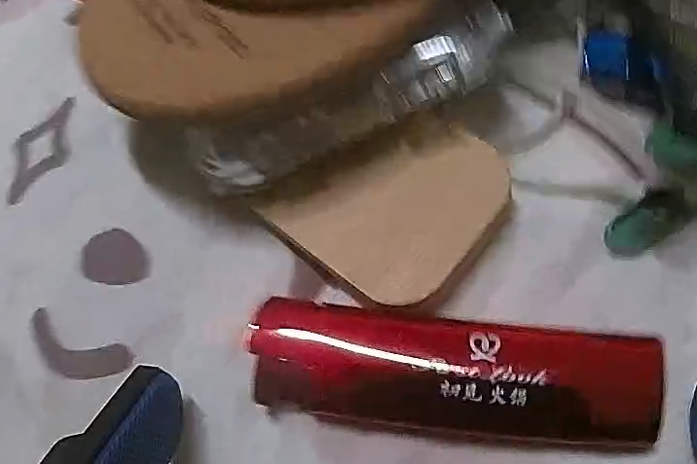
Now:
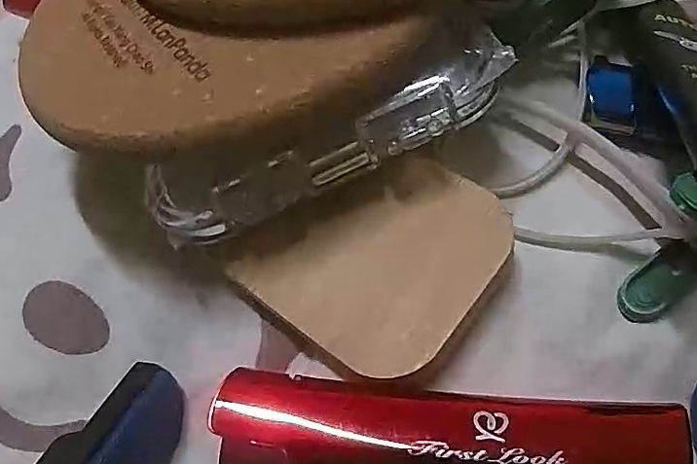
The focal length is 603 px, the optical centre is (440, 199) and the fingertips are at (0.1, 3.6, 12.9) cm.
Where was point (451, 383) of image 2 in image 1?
[452, 309]
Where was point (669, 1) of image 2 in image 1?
out of view
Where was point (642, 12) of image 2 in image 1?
out of view
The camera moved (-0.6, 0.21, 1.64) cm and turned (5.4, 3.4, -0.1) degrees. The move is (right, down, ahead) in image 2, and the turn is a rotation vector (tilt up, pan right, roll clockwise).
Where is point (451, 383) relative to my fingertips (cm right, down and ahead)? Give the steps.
Same point in image 1: (452, 309)
Lens distortion: small
With the camera's turn undone = (452, 309) rotated by (-5.4, -3.4, 0.1) degrees = (416, 369)
Parallax in x = 416 - 451 = -35 px
Pixels from centre = 416 - 440 = -24 px
Depth = (focal length * move right - pixels from centre * move ahead) / parallax = (603 * (-0.6) - (-24) * 1.64) / (-35) = (-361.8 - (-39.36)) / (-35) = -322.44 / (-35) = 9.2 cm
Right of the camera = (x - centre x) * depth / focal length = (451 - 440) * 9.2 / 603 = 0.2 cm
Down from the camera = (y - centre y) * depth / focal length = (383 - 199) * 9.2 / 603 = 2.8 cm
Offset = (right, down, depth) - fingertips = (0.2, 2.8, 9.2) - (0.1, 3.6, 12.9) = (0.1, -0.8, -3.7) cm
Between the fingers? maybe
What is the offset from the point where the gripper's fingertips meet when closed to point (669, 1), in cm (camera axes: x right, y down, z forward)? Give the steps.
Same point in image 1: out of view, so can't triangulate
Depth by eye ~ 14.1 cm
Right of the camera ~ 5.9 cm
Down from the camera ~ -5.1 cm
Offset = (right, down, depth) - fingertips = (5.9, -5.1, 14.1) - (0.1, 3.6, 12.9) = (5.8, -8.7, 1.2) cm
Between the fingers? no
